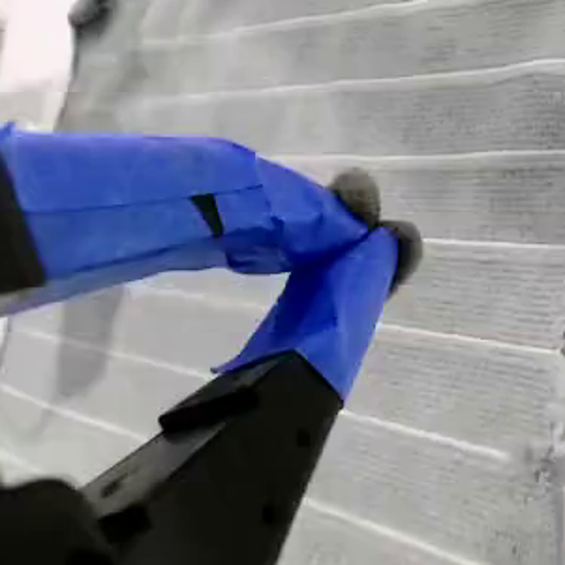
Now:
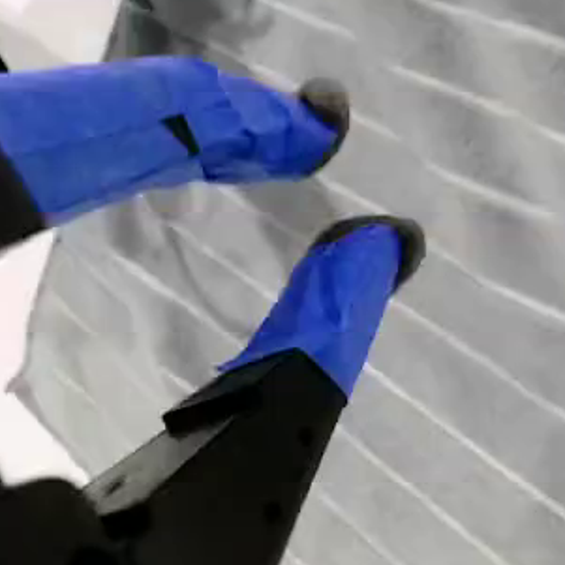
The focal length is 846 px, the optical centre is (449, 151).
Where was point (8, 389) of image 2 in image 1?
out of view
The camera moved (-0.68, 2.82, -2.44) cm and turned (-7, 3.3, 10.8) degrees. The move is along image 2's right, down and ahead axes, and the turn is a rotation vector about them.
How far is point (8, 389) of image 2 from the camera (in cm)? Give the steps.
In image 1: out of view, so can't triangulate
Estimated depth ~ 40.8 cm
